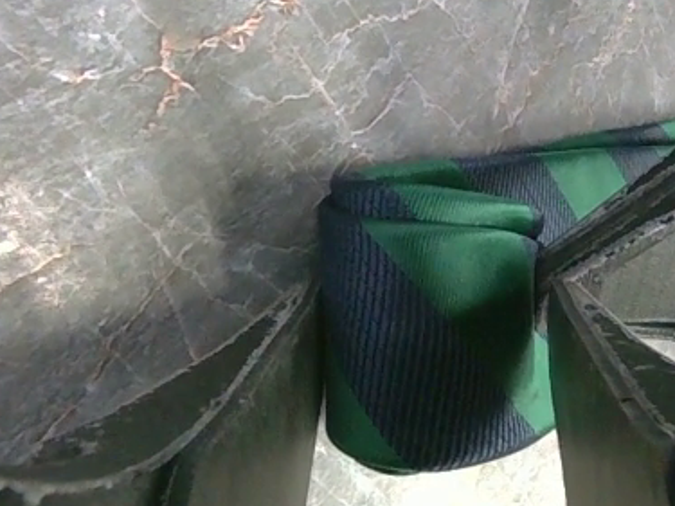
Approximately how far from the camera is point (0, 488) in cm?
4.5

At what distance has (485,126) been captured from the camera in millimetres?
189

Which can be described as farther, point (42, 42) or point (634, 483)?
point (42, 42)

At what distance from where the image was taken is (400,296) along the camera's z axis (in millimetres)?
136

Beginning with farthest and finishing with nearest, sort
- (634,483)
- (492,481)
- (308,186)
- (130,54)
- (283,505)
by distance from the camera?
(492,481) > (308,186) > (130,54) > (283,505) > (634,483)

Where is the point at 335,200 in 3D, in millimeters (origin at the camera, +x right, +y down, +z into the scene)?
(0, -10, 150)

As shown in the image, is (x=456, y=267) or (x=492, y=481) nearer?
(x=456, y=267)

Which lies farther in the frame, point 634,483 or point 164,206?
point 164,206

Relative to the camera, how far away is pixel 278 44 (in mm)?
150

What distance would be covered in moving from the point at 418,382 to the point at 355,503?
0.142 ft

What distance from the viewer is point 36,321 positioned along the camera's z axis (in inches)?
4.89

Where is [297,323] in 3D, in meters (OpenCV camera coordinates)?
(-0.006, 0.011, 0.123)

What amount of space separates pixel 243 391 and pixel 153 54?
6.6 centimetres

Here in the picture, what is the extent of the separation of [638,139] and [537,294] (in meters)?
0.098

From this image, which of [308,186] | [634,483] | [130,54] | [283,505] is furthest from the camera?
[308,186]

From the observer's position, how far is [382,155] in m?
0.168

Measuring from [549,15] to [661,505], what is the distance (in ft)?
0.544

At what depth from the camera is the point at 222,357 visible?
10.9cm

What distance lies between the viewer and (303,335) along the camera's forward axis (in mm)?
124

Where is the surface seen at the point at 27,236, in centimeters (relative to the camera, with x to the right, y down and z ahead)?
(-4.5, -0.3, 12.3)

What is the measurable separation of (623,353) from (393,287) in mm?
45

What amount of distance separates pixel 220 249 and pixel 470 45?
0.084 metres

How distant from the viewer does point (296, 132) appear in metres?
0.153
